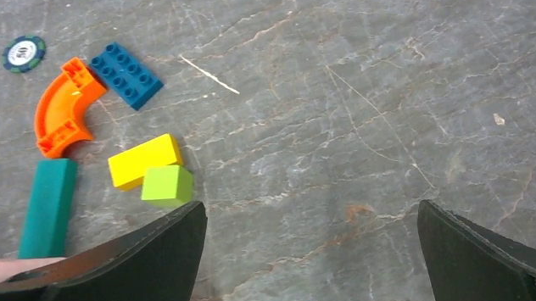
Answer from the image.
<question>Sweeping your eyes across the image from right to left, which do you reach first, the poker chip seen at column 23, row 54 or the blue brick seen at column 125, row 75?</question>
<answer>the blue brick</answer>
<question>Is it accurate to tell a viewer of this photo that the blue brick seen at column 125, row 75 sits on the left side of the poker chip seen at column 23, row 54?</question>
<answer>no</answer>
